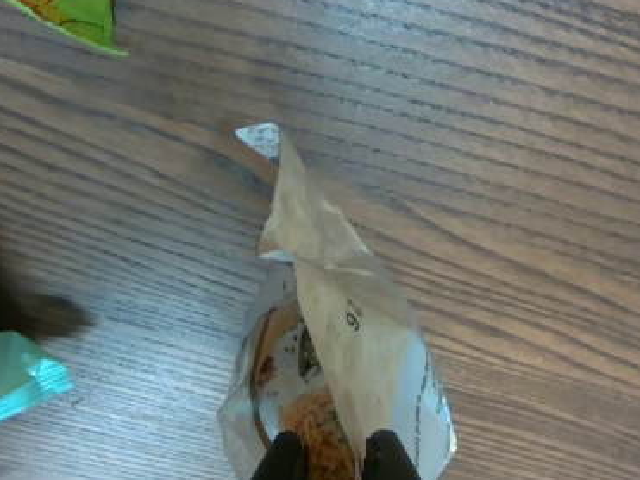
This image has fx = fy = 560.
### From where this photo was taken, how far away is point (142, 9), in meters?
0.182 m

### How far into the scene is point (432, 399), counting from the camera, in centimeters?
12.8 cm

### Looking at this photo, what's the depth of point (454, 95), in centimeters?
20.2 cm

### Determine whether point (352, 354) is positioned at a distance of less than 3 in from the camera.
no

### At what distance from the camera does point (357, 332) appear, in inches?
4.4 in

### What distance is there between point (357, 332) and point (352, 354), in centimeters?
0.5 cm

